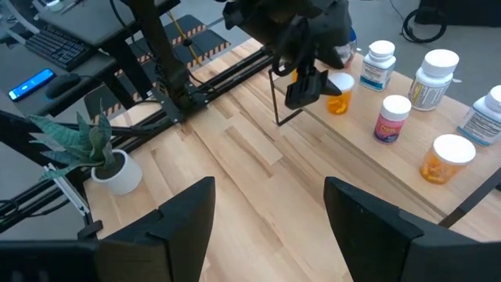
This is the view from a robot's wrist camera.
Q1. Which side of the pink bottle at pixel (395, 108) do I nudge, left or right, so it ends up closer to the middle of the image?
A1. right

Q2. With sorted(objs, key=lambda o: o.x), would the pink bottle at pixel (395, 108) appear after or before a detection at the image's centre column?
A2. after

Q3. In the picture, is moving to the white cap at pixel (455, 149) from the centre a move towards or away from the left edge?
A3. away from

